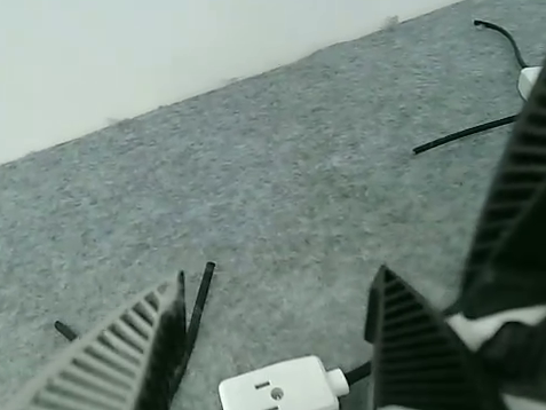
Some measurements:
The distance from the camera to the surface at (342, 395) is 23.3 cm.
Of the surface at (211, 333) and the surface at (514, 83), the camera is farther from the surface at (514, 83).
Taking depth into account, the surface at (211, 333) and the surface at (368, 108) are 23.2 cm apart.
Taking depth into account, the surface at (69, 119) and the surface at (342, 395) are 33.8 cm apart.
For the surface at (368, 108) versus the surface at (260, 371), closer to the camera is the surface at (260, 371).
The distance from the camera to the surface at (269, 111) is 43.1 cm.
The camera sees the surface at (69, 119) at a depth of 44.4 cm.
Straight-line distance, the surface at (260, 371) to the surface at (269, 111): 25.1 cm.
